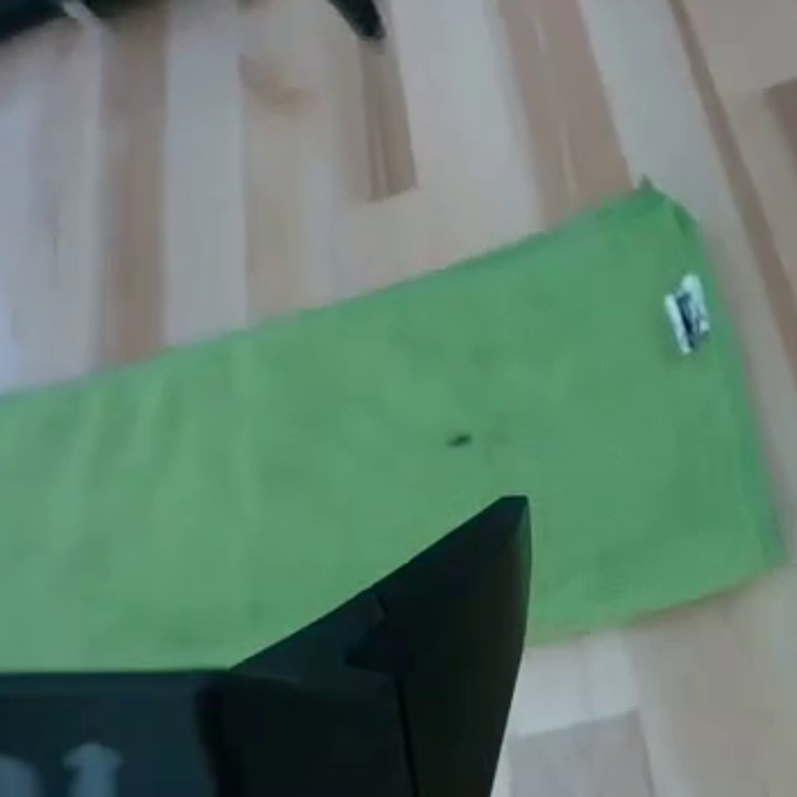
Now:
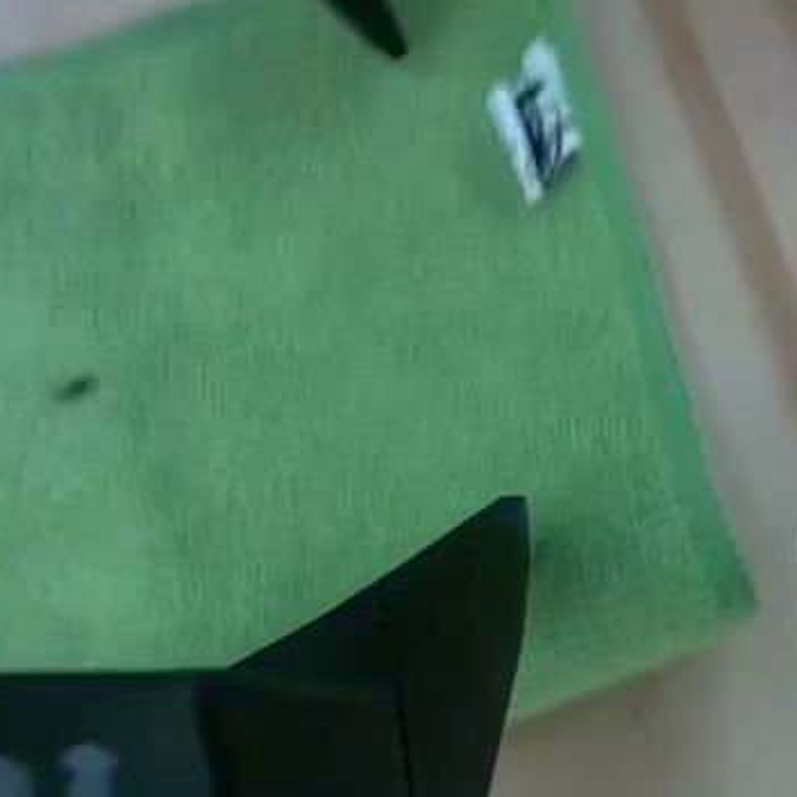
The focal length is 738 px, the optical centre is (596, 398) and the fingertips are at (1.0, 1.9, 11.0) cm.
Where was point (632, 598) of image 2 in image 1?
[720, 550]
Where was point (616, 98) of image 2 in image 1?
[731, 303]
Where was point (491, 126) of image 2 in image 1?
[665, 314]
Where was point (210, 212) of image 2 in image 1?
[523, 353]
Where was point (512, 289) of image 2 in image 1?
[673, 398]
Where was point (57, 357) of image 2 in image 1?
[452, 424]
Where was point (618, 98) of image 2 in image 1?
[732, 303]
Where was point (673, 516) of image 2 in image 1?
[745, 510]
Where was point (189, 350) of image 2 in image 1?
[514, 423]
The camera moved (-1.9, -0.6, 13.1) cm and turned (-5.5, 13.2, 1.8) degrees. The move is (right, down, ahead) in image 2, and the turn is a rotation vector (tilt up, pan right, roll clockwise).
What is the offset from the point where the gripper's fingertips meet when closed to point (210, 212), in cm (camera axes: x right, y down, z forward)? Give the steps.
Match in image 1: (523, 353)
Lens distortion: small
Without the rotation = (523, 353) rotated by (5.5, -13.2, -1.8) degrees = (339, 282)
Disparity in x = 339 - 210 = 129 px
Pixels from centre = 339 - 596 = -257 px
Depth = (focal length · move right - pixels from centre · move ahead) / disparity = (738 · (-1.9) - (-257) · 13.1) / 129 = (-1402.2 - (-3366.7)) / 129 = 1964.5 / 129 = 15.2 cm
Right of the camera = (x - centre x) · depth / focal length = (210 - 596) · 15.2 / 738 = -8.0 cm
Down from the camera = (y - centre y) · depth / focal length = (212 - 398) · 15.2 / 738 = -3.8 cm
From the fingertips = (right, down, depth) - fingertips = (-8.0, -3.8, 15.2) - (1.0, 1.9, 11.0) = (-9.0, -5.7, 4.2) cm
Between the fingers? no
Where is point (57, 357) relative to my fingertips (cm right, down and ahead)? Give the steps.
Match in image 1: (452, 424)
Lens distortion: small
Without the rotation = (452, 424) rotated by (5.5, -13.2, -1.8) degrees = (263, 360)
Disparity in x = 263 - 57 = 206 px
Pixels from centre = 263 - 596 = -333 px
Depth = (focal length · move right - pixels from centre · move ahead) / disparity = (738 · (-1.9) - (-333) · 13.1) / 206 = (-1402.2 - (-4362.3)) / 206 = 2960.1 / 206 = 14.4 cm
Right of the camera ≈ -10.7 cm
Down from the camera ≈ -0.8 cm
From the fingertips = (right, down, depth) - fingertips = (-10.7, -0.8, 14.4) - (1.0, 1.9, 11.0) = (-11.7, -2.7, 3.4) cm
Between the fingers? no
